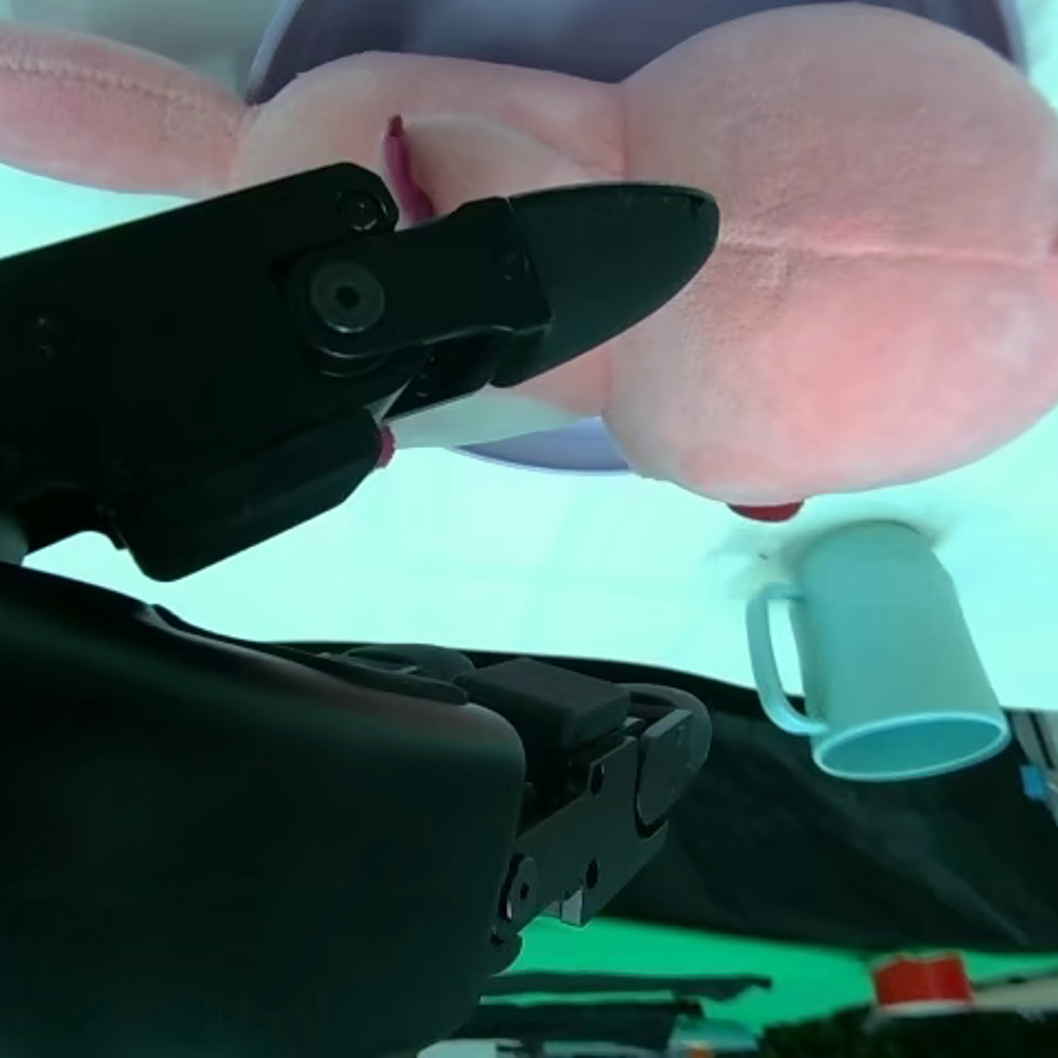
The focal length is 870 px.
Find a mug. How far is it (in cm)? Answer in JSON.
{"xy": [900, 699], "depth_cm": 33.7}
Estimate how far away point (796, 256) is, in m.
0.146
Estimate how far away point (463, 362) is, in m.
0.097
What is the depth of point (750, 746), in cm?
80.4
